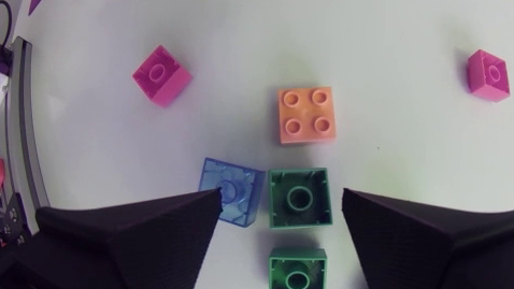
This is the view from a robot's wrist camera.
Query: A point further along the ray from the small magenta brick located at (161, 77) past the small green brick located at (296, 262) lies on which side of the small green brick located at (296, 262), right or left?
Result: right
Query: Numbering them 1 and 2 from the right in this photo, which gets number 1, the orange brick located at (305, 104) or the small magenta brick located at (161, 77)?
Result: the orange brick
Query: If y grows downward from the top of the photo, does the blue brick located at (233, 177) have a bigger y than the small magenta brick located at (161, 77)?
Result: yes
